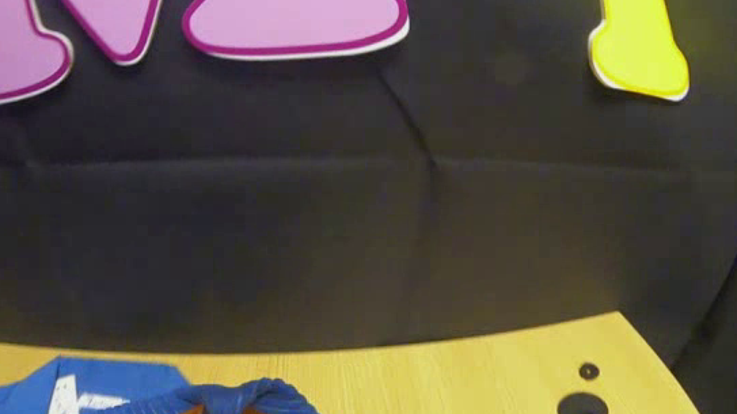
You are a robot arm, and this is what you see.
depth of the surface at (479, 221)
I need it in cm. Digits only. 38
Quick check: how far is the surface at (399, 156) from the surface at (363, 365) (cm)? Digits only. 24
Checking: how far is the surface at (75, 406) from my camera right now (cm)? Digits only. 29
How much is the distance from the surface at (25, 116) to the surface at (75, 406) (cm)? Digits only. 31
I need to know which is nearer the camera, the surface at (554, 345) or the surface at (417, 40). surface at (417, 40)
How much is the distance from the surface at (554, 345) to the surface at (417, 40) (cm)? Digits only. 38
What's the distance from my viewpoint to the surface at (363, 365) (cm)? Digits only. 41
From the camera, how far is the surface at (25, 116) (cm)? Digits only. 26
